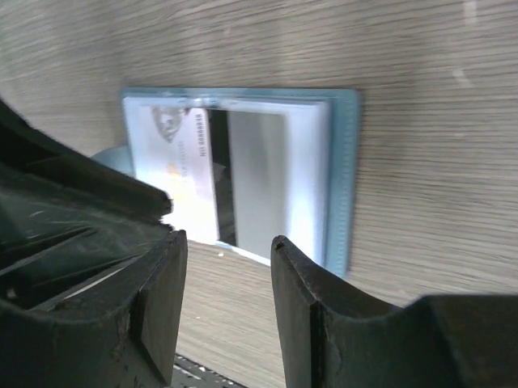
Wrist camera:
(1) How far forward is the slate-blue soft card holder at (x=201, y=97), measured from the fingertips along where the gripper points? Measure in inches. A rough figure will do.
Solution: Close to 3 inches.
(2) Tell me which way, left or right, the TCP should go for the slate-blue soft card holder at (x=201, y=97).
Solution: Going by the photo, left.
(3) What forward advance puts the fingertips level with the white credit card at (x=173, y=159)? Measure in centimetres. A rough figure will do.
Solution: Roughly 8 centimetres.
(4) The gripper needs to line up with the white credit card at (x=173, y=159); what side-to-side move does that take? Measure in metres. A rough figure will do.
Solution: That's 0.04 metres left.
